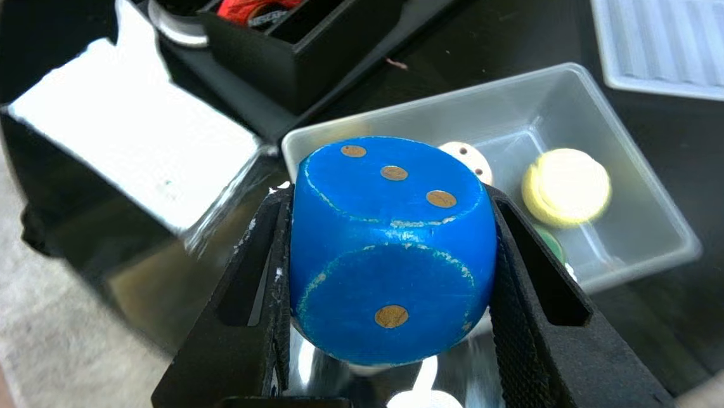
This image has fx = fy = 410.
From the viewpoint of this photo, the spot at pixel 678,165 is 43.4 centimetres away.
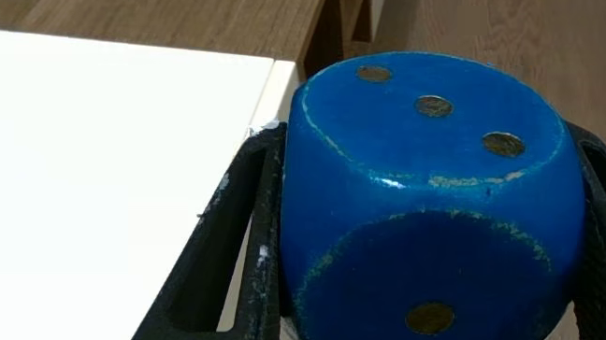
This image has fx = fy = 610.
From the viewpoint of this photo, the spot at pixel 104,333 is 40.0 centimetres away.
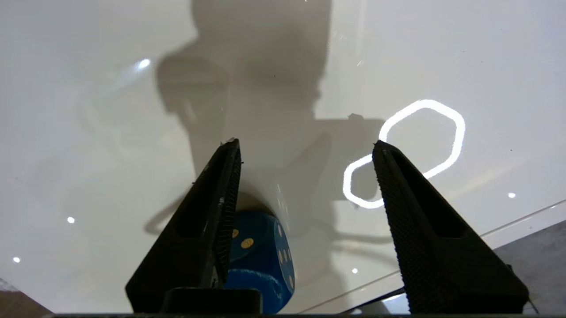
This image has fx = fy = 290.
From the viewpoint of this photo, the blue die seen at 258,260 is 15.7 centimetres away.
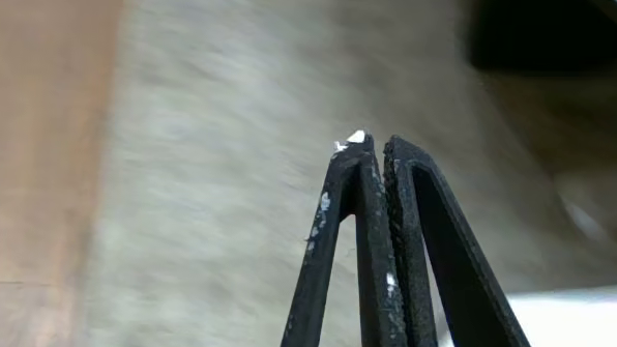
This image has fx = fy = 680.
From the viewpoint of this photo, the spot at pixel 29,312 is 73.3 centimetres away.
